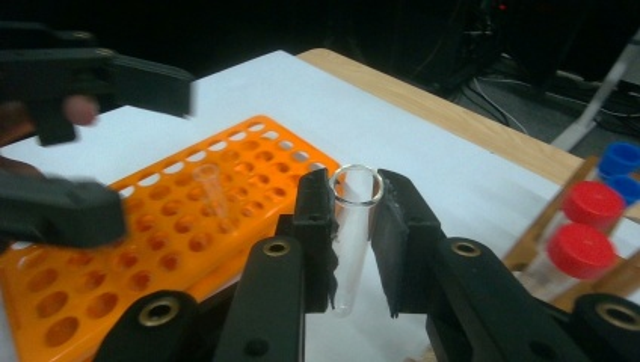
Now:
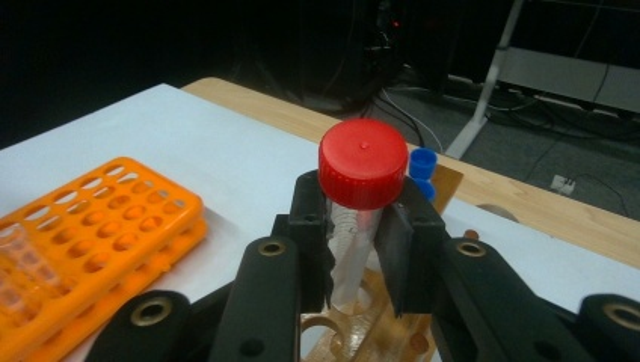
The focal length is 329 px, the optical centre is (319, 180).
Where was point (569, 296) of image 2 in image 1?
out of view
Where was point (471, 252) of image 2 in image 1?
on the gripper
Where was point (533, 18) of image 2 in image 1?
out of view
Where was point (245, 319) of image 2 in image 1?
on the gripper
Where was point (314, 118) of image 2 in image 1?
[429, 100]
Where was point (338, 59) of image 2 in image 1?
[435, 42]
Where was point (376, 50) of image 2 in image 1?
[475, 35]
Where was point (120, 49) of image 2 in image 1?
[227, 14]
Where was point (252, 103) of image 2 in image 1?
[365, 78]
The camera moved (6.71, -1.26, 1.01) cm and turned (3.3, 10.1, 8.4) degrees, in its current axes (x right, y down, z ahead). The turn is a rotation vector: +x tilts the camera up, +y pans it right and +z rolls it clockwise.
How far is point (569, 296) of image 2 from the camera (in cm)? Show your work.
In image 1: out of view, so can't triangulate
Estimated depth ≈ 26.4 cm
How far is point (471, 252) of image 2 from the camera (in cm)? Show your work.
In image 1: it moves with the camera, so can't triangulate
Estimated depth ≈ 6.9 cm
